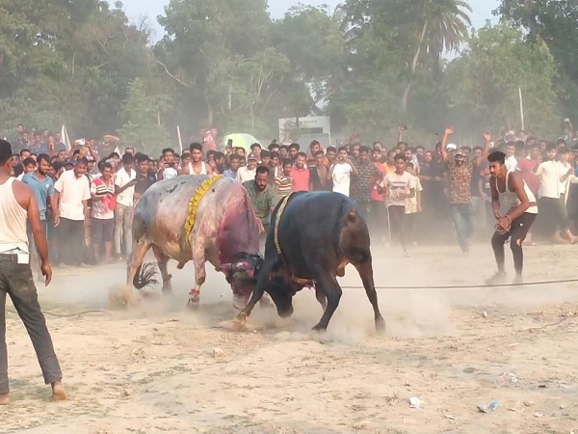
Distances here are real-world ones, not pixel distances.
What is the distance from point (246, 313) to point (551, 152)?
949 cm

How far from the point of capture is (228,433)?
641cm

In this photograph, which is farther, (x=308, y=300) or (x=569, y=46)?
(x=569, y=46)

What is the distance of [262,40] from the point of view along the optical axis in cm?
5064

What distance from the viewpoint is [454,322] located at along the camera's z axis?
10325mm

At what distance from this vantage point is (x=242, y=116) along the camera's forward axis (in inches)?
1849

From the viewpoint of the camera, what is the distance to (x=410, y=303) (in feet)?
37.1

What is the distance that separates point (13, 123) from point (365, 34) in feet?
49.4

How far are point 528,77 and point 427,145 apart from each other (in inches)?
294

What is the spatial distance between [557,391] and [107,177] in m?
11.1

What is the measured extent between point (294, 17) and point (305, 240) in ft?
154

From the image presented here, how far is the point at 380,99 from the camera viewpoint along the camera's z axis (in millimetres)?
43661

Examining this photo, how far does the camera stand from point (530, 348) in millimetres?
8632

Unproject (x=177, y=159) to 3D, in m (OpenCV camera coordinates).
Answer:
(-1.92, -0.99, 17.12)

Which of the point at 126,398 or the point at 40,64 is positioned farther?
the point at 40,64

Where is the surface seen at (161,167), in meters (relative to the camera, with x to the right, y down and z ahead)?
(-2.23, -0.87, 17.35)

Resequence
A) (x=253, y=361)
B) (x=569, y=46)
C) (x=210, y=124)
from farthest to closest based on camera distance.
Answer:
(x=210, y=124) > (x=569, y=46) > (x=253, y=361)

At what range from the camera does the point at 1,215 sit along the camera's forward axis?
7.33m

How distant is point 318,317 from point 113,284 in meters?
3.76

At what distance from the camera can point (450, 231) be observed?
19000mm

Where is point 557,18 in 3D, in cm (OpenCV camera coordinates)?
(908, -671, 3402)

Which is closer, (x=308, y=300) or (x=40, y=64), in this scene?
(x=308, y=300)

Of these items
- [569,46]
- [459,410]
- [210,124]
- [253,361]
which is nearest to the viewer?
[459,410]
